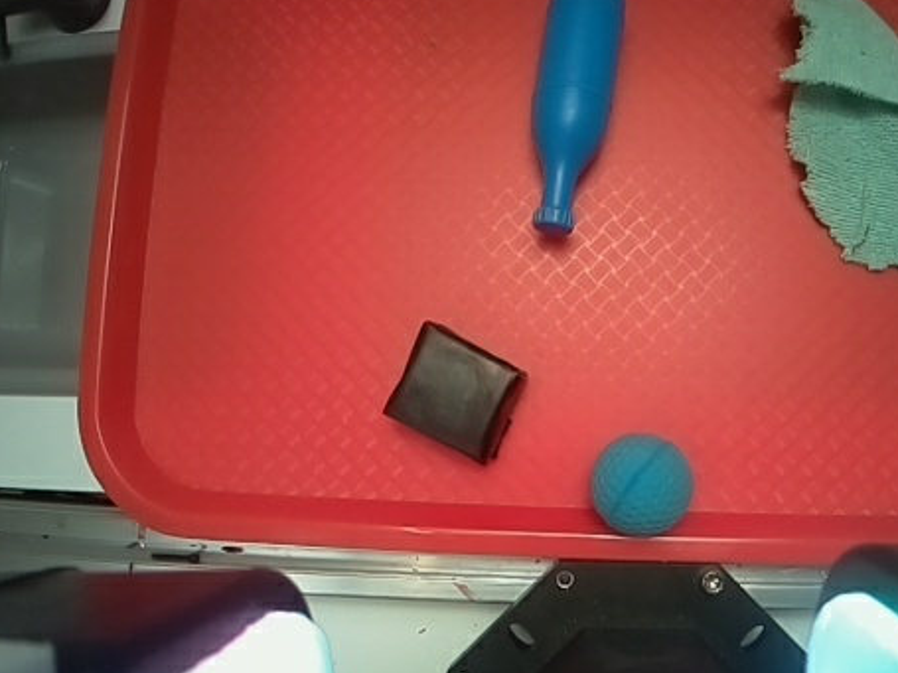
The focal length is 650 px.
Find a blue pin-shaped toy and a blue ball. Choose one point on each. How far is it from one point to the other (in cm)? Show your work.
Blue pin-shaped toy: pixel (579, 95), depth ≈ 26.8 cm
Blue ball: pixel (642, 486), depth ≈ 25.4 cm
Difference in the image plane ≈ 16.1 cm
Depth difference = 26.8 - 25.4 = 1.4 cm
Straight-line distance = √(difference in the image plane² + depth difference²) = √(16.1² + 1.4²) = 16.2 cm
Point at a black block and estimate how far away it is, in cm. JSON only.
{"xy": [454, 391], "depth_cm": 25.9}
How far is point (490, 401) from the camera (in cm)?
25.9
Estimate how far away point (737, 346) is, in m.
0.286
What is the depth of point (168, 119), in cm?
29.1
